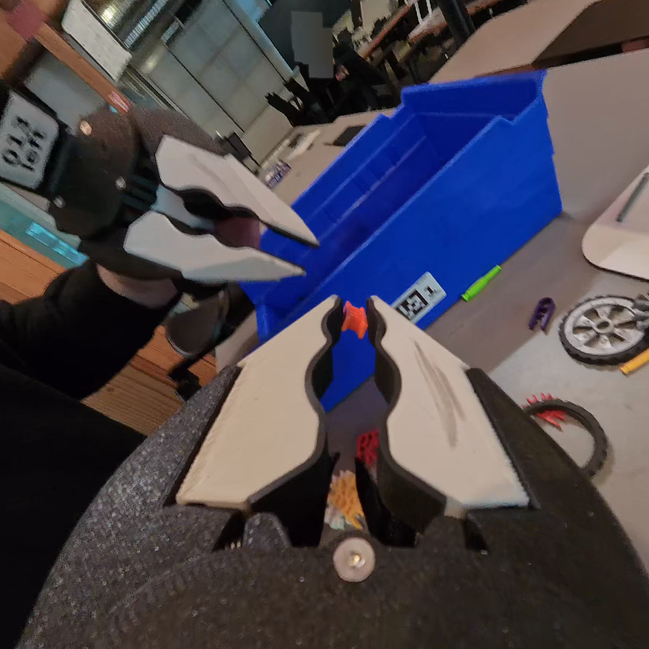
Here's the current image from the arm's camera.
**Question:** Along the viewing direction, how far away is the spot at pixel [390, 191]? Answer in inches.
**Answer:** approx. 16.2 inches

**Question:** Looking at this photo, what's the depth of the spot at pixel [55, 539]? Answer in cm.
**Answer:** approx. 22.8 centimeters

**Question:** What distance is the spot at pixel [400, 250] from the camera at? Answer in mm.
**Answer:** approx. 237 millimeters

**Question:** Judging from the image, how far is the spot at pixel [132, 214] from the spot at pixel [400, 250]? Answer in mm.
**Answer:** approx. 162 millimeters

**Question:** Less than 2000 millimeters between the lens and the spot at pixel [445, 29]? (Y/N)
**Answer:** N

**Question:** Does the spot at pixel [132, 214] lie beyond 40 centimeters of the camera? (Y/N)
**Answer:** N

